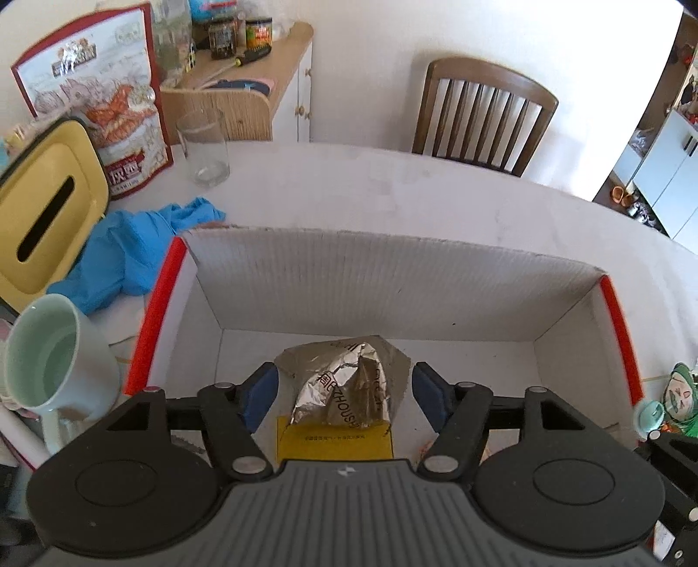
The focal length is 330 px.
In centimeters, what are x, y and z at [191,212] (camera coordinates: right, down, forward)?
(-14.6, -7.5, 28.0)

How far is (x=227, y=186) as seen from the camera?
345 mm

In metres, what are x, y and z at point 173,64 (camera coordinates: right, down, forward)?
(-0.307, -0.404, 0.419)

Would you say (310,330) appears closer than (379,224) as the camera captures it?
Yes

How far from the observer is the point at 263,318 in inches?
9.03

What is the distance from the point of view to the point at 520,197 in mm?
384

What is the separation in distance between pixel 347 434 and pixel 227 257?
125 mm

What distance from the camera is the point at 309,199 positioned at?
0.340m

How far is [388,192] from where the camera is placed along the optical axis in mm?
356

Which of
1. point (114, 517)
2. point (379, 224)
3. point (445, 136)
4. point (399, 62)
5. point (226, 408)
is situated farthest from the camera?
point (445, 136)

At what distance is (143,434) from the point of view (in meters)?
0.064

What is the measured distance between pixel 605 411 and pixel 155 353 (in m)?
0.267

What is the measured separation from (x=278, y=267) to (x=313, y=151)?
263 millimetres

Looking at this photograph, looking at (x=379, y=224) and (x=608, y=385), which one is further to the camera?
(x=379, y=224)

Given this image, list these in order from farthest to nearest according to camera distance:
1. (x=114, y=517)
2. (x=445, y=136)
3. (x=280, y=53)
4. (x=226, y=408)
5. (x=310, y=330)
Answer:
(x=445, y=136)
(x=280, y=53)
(x=310, y=330)
(x=226, y=408)
(x=114, y=517)

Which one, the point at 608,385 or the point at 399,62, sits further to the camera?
the point at 399,62

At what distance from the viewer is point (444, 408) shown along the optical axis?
93 millimetres

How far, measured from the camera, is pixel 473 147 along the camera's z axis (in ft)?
3.178

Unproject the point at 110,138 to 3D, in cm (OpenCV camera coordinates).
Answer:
(-25.9, -16.7, 26.1)

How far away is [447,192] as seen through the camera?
1.210ft

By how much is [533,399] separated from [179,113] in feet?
1.576

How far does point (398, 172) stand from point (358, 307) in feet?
0.760

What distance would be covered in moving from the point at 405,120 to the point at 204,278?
3.273 ft
